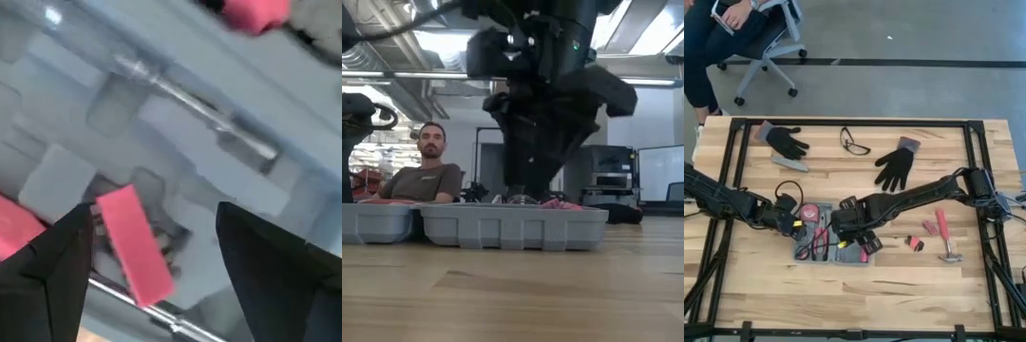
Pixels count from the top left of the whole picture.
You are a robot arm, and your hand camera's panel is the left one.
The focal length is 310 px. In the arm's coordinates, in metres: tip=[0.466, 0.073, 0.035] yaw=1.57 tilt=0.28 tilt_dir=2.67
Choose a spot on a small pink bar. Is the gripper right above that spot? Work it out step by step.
Small pink bar: pixel (132, 241)
Spot straight below the gripper: (140, 200)
Error right in the image ≈ -0.007 m
Error up in the image ≈ -0.014 m
Image right, in the arm's axes = (cos(yaw), sin(yaw)) = (cos(1.57), sin(1.57)) = (0.001, 1.000)
Image up, in the arm's axes = (-sin(yaw), cos(yaw)) = (-1.000, 0.001)
Move = error right × image right + error up × image up = -0.007 × (0.001, 1.000) + (-0.014) × (-1.000, 0.001) = (0.014, -0.007) m
New position = tip + move = (0.466, 0.073) + (0.014, -0.007) = (0.480, 0.066) m
Length of the move = √(0.014² + (-0.007)²) = 0.016 m
Lined up (within 0.02 m)? 0.016 < 0.02, so yes
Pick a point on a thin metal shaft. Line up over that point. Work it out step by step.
Thin metal shaft: pixel (192, 100)
Spot straight below the gripper: (140, 200)
Error right in the image ≈ 0.023 m
Error up in the image ≈ 0.048 m
Image right, in the arm's axes = (cos(yaw), sin(yaw)) = (cos(1.57), sin(1.57)) = (0.001, 1.000)
Image up, in the arm's axes = (-sin(yaw), cos(yaw)) = (-1.000, 0.001)
Move = error right × image right + error up × image up = 0.023 × (0.001, 1.000) + 0.048 × (-1.000, 0.001) = (-0.048, 0.023) m
New position = tip + move = (0.466, 0.073) + (-0.048, 0.023) = (0.418, 0.096) m
Length of the move = √((-0.048)² + 0.023²) = 0.053 m
Lined up to begin with (within 0.02 m)? 0.053 ≥ 0.02, so no
